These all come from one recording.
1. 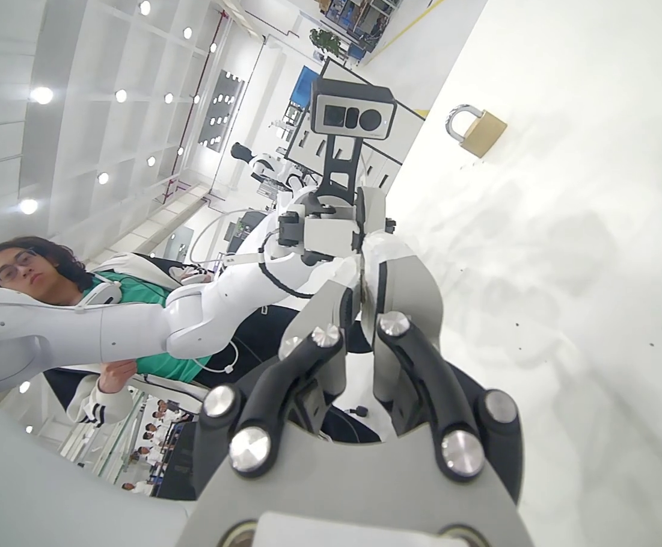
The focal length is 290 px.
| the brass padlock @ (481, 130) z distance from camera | 303 mm |
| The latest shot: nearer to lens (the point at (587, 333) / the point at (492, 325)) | the point at (587, 333) |
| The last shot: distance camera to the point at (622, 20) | 193 mm |
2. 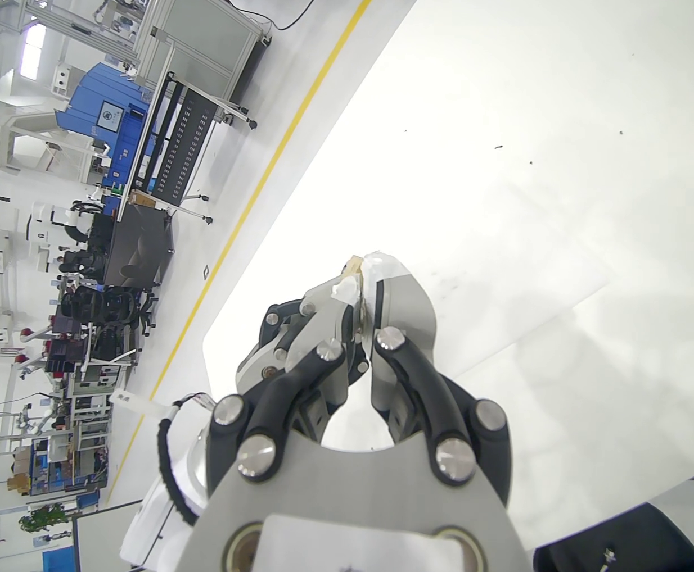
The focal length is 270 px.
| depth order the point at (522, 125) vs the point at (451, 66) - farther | the point at (451, 66) |
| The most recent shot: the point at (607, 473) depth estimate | 204 mm |
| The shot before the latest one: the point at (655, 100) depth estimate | 160 mm |
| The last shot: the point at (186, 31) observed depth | 2081 mm |
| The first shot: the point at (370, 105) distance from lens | 215 mm |
